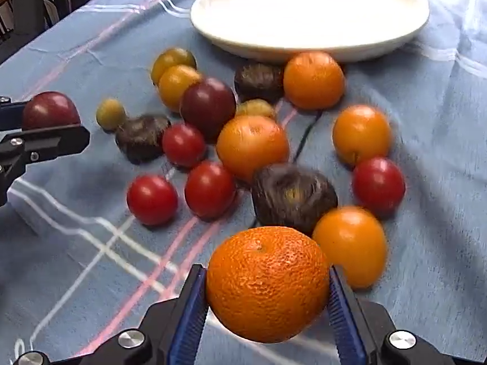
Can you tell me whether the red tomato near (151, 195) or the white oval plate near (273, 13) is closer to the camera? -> red tomato
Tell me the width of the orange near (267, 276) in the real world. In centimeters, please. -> 4.0
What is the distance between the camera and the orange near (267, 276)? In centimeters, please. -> 10.5
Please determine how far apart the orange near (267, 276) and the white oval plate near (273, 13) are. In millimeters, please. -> 349
